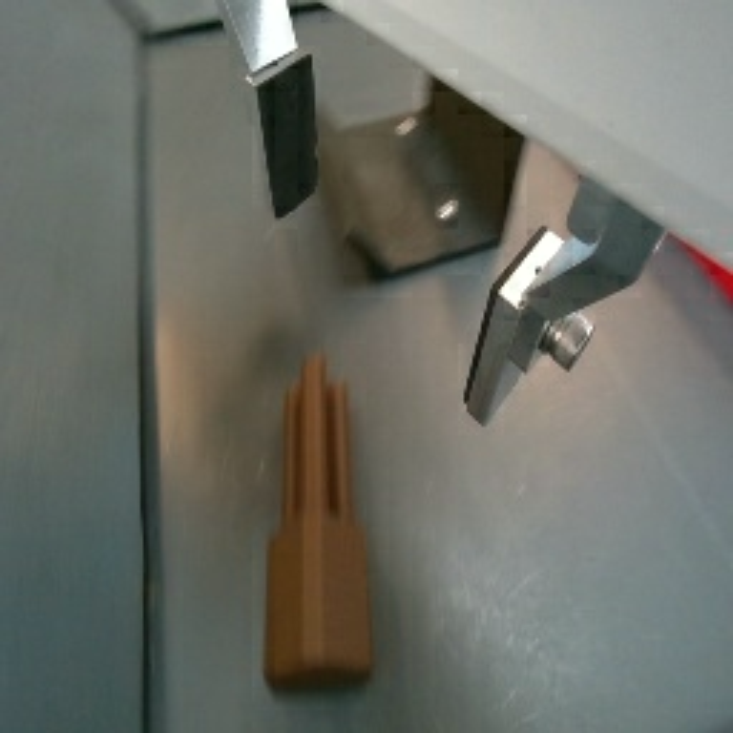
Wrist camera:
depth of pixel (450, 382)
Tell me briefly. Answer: Close to 24.2 cm.
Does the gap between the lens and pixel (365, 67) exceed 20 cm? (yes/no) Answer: Yes.
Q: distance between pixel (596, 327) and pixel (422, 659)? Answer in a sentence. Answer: They're about 17.3 cm apart.
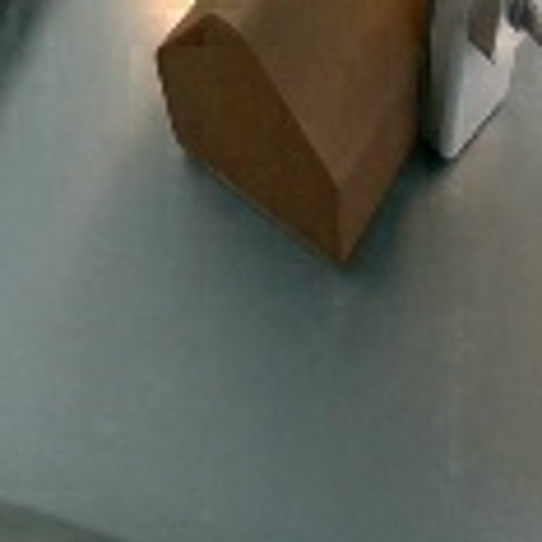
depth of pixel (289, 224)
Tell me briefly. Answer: Close to 13.3 cm.
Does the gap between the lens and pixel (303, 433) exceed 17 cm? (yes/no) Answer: No.
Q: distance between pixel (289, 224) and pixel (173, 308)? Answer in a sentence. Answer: They're about 2.3 cm apart.
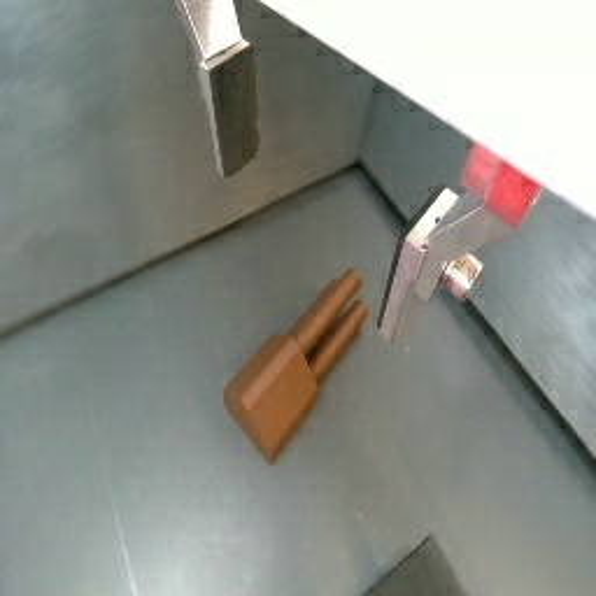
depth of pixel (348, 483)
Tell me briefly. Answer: Close to 21.0 cm.
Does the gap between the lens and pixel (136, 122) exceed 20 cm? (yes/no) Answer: Yes.
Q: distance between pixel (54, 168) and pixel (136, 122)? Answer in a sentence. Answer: They're about 5.6 cm apart.
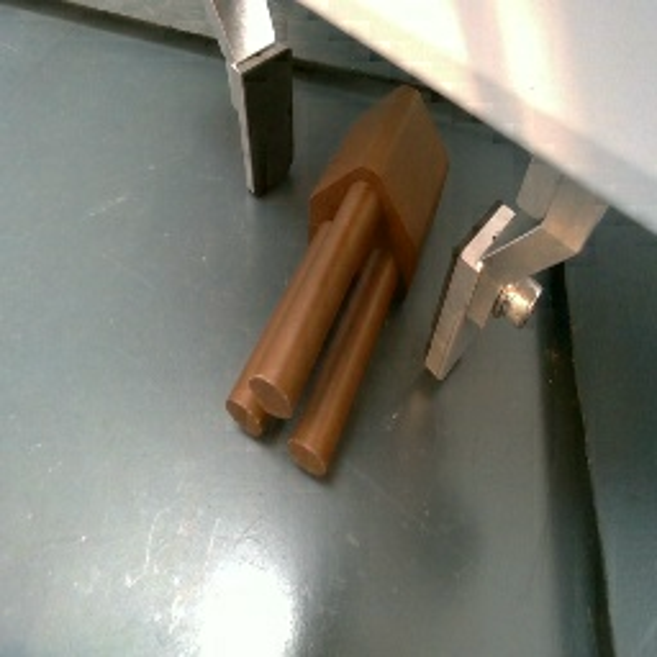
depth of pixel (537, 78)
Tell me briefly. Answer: Close to 6.3 cm.
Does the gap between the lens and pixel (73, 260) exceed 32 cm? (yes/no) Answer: No.
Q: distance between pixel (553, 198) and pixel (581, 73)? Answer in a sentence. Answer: They're about 3.1 cm apart.
